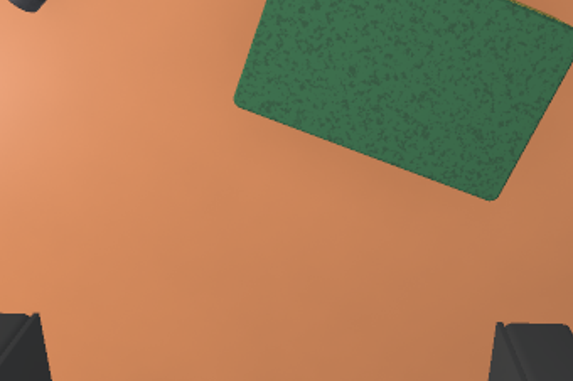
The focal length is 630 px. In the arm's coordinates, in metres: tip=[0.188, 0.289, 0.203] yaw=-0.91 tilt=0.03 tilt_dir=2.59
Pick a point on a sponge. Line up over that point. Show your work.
Sponge: pixel (401, 59)
Going straight down, the gripper lands at: (311, 111)
Gap right in the picture ≈ 0.033 m
Gap up in the picture ≈ 0.030 m
Picture right, in the arm's axes = (cos(yaw), sin(yaw)) = (cos(-0.91), sin(-0.91)) = (0.614, -0.790)
Picture up, in the arm's axes = (-sin(yaw), cos(yaw)) = (0.790, 0.614)
Move = gap right · picture right + gap up · picture up = 0.033 · (0.614, -0.790) + 0.030 · (0.790, 0.614) = (0.044, -0.008) m
New position = tip + move = (0.188, 0.289) + (0.044, -0.008) = (0.232, 0.281) m
Distance to move = √(0.044² + (-0.008)²) = 0.045 m
Lined up before the move (within 0.02 m)? 0.045 ≥ 0.02, so no
